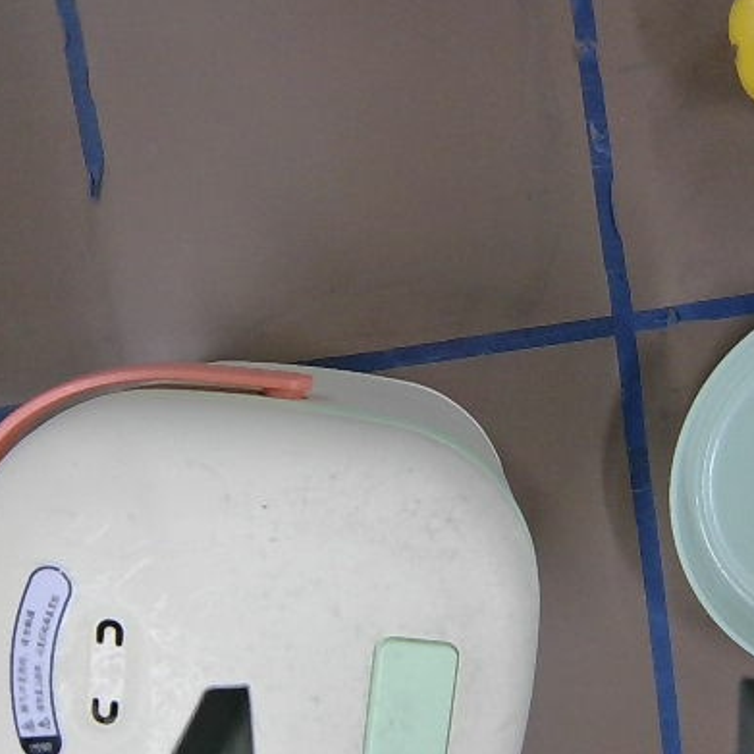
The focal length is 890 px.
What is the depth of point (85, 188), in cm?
44.0
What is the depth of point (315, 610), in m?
0.273
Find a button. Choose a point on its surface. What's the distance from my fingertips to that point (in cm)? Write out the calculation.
Where the fingertips would meet: pixel (492, 715), depth ≈ 16.0 cm
Button: pixel (411, 702), depth ≈ 27.6 cm
Ahead = object depth − fingertip depth = 27.6 − 16.0 = 11.6 cm
Right of the fingertips ≈ -1.7 cm
Down from the fingertips ≈ 4.0 cm
Straight-line distance = √(ahead² + right² + down²) = √(11.6² + (-1.7)² + 4.0²) = 12.4 cm
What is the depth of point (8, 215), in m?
0.443
